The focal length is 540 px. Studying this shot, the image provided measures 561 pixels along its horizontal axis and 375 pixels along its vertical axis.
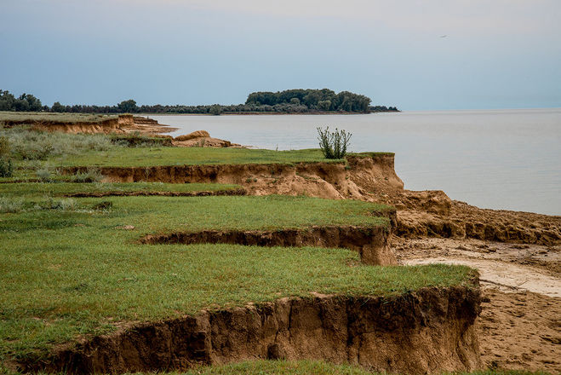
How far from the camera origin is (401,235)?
19.0 meters

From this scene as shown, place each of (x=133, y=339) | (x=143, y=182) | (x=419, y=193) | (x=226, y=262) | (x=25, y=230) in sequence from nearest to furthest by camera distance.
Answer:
(x=133, y=339) → (x=226, y=262) → (x=25, y=230) → (x=143, y=182) → (x=419, y=193)

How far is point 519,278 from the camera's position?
46.0 ft

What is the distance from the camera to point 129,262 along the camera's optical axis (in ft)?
28.5

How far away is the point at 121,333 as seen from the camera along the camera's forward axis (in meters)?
6.11

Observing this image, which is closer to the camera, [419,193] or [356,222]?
[356,222]

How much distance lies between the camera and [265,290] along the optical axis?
7.29m

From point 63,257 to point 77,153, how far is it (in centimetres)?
1680

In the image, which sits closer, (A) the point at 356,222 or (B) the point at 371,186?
(A) the point at 356,222

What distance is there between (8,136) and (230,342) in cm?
2561

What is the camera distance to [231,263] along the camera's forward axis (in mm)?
8641

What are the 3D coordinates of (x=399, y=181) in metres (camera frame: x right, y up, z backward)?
(5.76, 0.27, -26.25)

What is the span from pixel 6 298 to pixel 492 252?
46.9 feet

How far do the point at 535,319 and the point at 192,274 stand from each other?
726 centimetres

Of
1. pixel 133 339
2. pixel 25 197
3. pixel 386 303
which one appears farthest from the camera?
pixel 25 197

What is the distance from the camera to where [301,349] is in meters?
7.14

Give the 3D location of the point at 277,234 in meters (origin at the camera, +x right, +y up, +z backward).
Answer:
(-0.05, -0.93, -10.70)

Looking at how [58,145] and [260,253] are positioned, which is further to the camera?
[58,145]

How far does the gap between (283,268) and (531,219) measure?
15.5 m

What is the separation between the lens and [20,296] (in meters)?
6.97

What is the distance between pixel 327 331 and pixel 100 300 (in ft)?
9.72

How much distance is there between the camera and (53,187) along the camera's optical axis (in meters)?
16.1

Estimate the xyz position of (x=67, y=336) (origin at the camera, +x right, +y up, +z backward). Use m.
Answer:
(-2.31, -1.61, -5.89)
